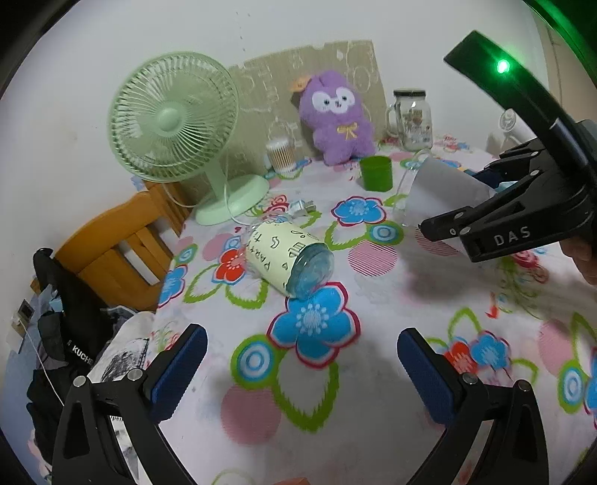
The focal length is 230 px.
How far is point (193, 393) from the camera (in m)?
0.180
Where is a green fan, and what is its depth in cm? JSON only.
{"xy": [175, 112], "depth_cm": 23.4}
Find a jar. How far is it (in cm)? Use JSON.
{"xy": [411, 108], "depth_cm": 35.4}
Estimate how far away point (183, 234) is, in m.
0.424
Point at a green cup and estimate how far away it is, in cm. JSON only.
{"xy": [376, 169], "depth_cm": 30.8}
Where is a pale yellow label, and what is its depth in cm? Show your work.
Position in the image: (274, 246)
Edge pixels: (263, 277), (294, 224)
Apparent size = √((294 - 263)² + (277 - 224)²) = 61 px
Real size ≈ 5.9 cm
Distance from the camera = focal length · real size / apparent size = 230 · 5.9 / 61 = 22.2 cm
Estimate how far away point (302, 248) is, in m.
0.194
